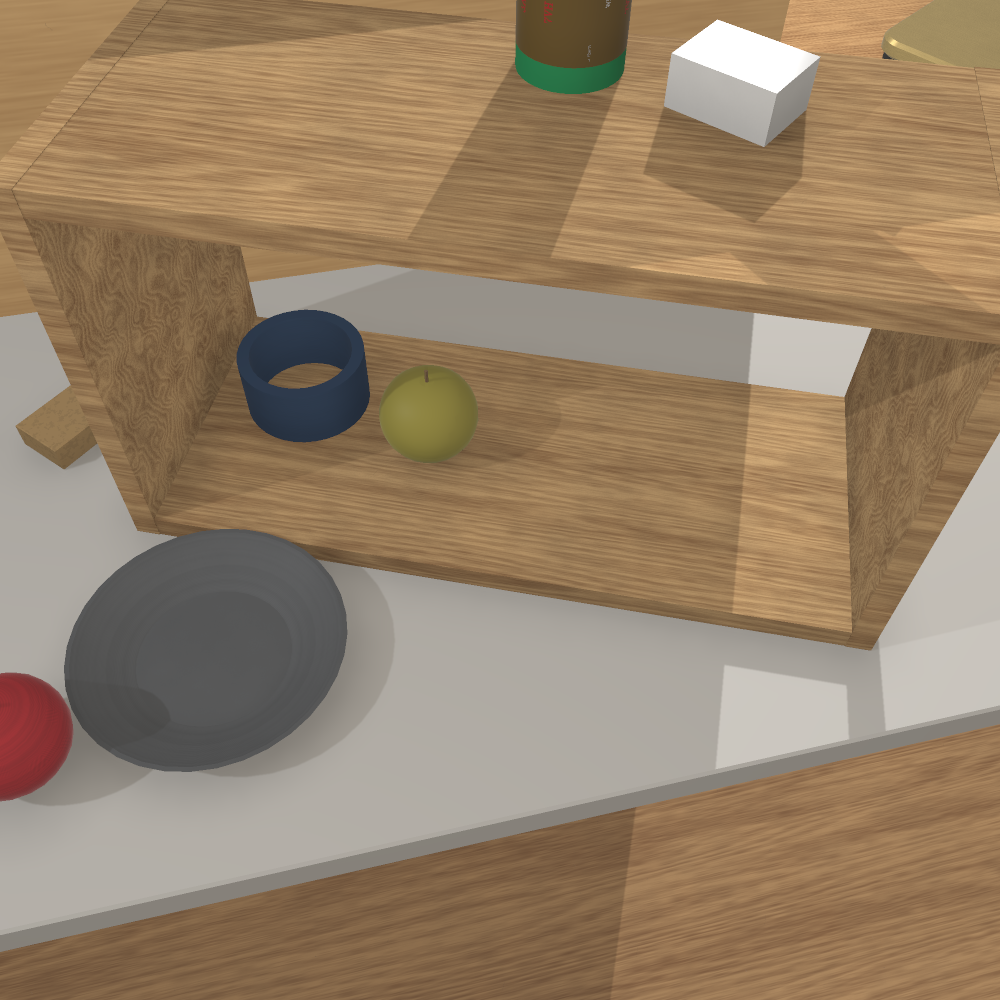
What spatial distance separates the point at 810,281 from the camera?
0.461 metres

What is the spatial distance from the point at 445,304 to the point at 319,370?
0.459ft

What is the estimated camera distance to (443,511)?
2.354 feet

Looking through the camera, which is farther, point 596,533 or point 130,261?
point 596,533

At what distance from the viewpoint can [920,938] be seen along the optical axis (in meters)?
1.245

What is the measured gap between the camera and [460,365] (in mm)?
809

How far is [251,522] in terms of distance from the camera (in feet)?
2.329

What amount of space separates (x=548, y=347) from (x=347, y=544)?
0.861ft

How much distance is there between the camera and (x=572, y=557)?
2.276ft

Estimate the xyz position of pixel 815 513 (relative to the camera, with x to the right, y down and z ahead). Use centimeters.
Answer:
(22.5, 1.0, 71.9)

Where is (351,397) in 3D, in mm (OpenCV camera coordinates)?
(-110, -76, 747)

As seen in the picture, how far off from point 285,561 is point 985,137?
491 millimetres

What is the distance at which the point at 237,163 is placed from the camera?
51.5cm

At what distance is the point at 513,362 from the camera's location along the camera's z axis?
2.664 feet

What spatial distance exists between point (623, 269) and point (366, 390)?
13.50 inches

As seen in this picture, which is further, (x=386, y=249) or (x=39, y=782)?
(x=39, y=782)

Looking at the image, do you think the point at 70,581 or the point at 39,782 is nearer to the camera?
the point at 39,782

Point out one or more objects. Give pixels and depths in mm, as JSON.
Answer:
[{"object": "block", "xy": [740, 82], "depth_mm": 513}]
